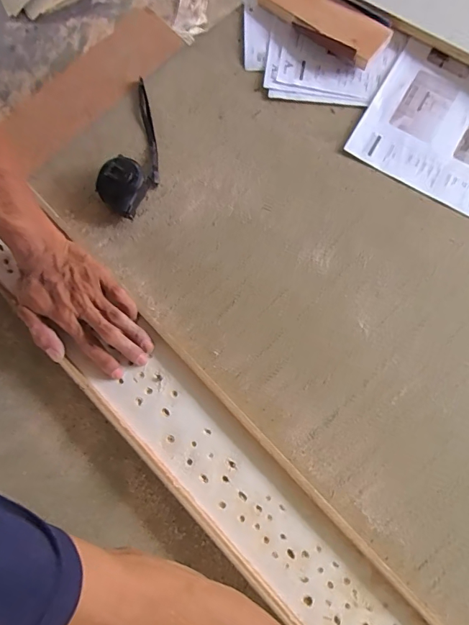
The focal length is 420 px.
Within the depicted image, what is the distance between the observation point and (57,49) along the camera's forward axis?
1530 millimetres

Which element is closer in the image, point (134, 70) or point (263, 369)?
point (263, 369)

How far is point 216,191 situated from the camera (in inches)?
21.59

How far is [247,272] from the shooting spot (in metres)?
0.53

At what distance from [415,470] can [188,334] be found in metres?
0.31

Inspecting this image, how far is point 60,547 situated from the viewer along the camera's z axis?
0.26m

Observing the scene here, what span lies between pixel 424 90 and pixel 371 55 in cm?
8.7

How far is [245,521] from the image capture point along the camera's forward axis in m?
0.45

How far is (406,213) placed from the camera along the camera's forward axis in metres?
0.55

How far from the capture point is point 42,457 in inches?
18.88

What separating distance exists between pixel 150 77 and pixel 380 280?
415 mm

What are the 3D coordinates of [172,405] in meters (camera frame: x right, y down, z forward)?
(-0.071, 0.107, 0.476)

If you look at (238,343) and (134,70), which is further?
(134,70)

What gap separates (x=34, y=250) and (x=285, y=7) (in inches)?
18.79

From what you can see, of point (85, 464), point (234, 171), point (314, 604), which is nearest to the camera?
point (314, 604)

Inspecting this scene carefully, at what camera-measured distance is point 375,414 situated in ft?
1.60

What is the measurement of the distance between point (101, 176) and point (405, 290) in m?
0.40

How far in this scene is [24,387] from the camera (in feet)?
1.61

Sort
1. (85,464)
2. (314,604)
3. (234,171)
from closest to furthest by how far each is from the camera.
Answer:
1. (314,604)
2. (85,464)
3. (234,171)

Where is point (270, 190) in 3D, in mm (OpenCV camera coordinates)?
(46, -159, 544)

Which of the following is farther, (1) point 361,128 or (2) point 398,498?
(1) point 361,128

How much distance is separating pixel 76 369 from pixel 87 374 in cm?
1.3

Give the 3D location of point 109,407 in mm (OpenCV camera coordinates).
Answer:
(-141, 107, 469)
